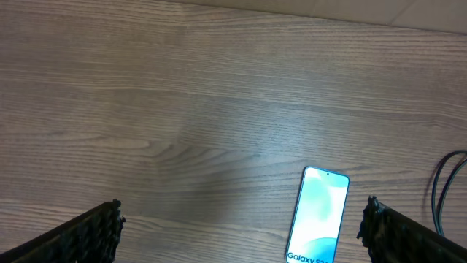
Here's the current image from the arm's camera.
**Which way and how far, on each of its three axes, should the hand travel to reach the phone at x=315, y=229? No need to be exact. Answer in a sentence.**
To bring the fingertips to the phone at x=315, y=229, the gripper must move 13 centimetres right, 23 centimetres down and 20 centimetres forward.

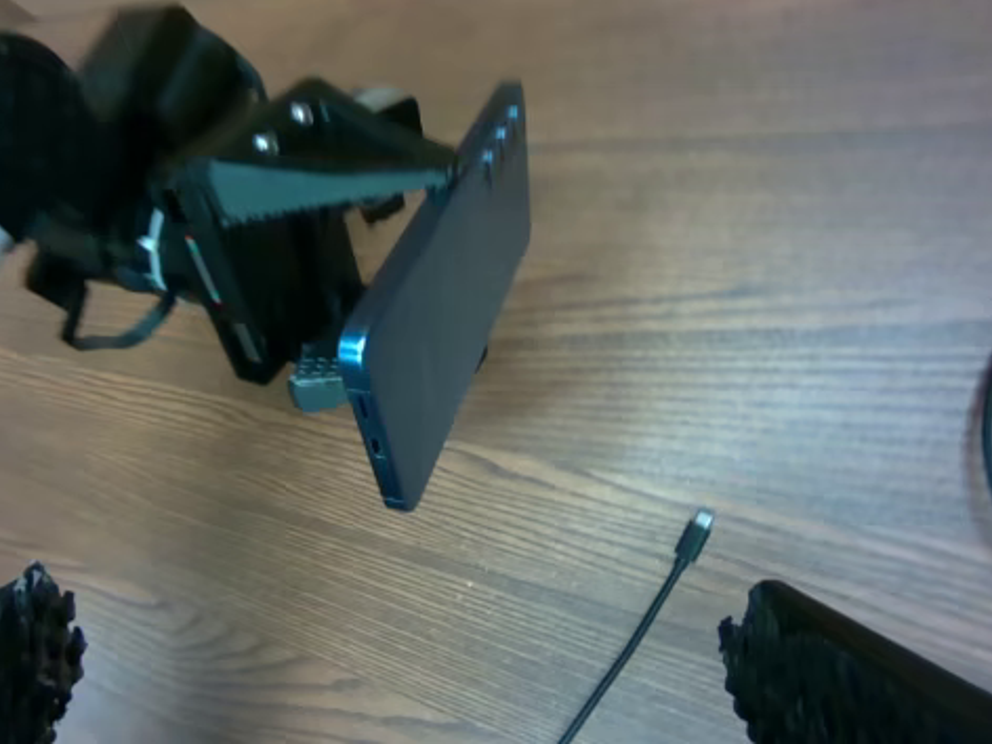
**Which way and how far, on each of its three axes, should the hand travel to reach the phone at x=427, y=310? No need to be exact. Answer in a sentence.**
To bring the fingertips to the phone at x=427, y=310, the gripper must move 0 centimetres right, 0 centimetres up and 12 centimetres forward.

